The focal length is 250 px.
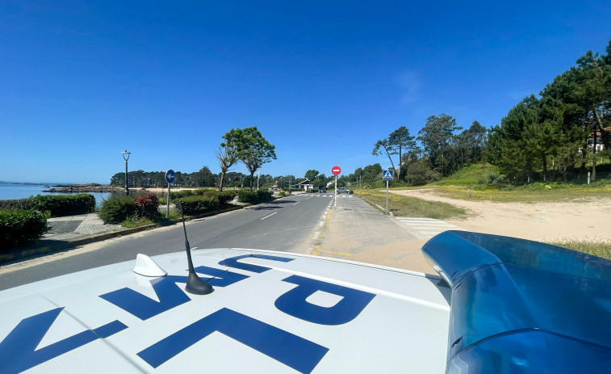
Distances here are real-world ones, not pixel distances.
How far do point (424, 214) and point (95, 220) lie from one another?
53.9 ft

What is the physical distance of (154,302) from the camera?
153 centimetres

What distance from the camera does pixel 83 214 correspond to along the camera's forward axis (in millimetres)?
13477

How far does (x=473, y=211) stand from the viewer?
15.8m

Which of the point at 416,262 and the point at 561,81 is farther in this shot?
the point at 561,81

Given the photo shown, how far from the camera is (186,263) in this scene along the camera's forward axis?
238 cm

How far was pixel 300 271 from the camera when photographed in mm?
2184

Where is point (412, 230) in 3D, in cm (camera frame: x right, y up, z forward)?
(419, -170, 985)

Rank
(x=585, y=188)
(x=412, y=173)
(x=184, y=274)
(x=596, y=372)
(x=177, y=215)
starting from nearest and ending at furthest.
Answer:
(x=596, y=372) < (x=184, y=274) < (x=177, y=215) < (x=585, y=188) < (x=412, y=173)

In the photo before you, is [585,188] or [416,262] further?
[585,188]

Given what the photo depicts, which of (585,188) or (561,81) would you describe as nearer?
(585,188)

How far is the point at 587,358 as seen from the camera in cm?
62

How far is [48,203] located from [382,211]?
1779cm

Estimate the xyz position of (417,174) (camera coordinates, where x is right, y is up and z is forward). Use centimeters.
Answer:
(2923, 315, 6575)

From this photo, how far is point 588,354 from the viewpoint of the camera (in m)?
0.62

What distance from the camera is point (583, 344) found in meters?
0.65

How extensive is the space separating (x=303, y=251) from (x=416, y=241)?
12.5 feet

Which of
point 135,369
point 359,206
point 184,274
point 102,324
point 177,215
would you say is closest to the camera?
point 135,369

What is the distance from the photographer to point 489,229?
10148 millimetres

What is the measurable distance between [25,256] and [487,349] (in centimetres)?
945

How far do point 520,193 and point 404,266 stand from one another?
102 feet

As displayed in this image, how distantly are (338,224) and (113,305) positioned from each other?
1054 cm

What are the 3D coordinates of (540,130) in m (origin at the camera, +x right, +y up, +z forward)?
(27.15, 6.53, 29.17)
